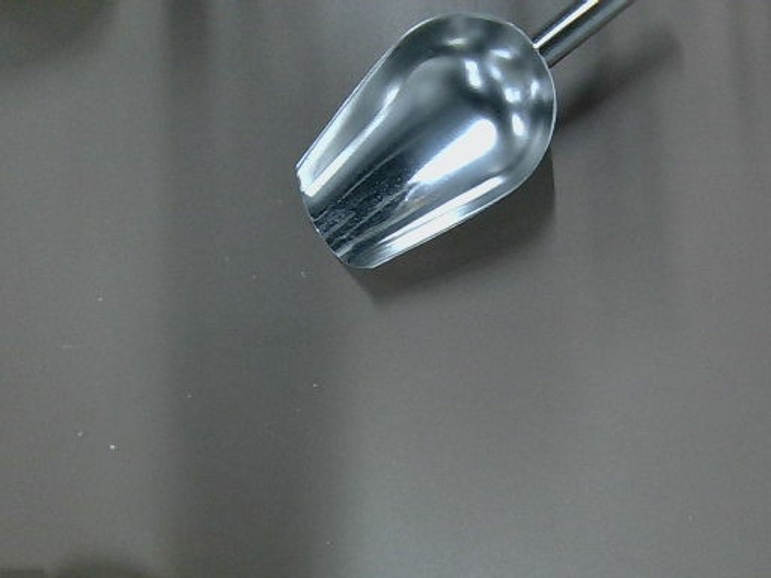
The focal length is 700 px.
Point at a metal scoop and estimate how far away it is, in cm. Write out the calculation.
Location: (443, 128)
Edges: (399, 42), (531, 174)
Apparent span = √((531 - 399)² + (174 - 42)²) = 187 px
Physical span ≈ 9.4 cm
Depth = focal length × physical span / apparent span = 700 × 9.4 / 187 = 35.2 cm
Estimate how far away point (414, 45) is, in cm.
34.8
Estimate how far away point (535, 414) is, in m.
0.382
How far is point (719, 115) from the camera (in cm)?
38.3
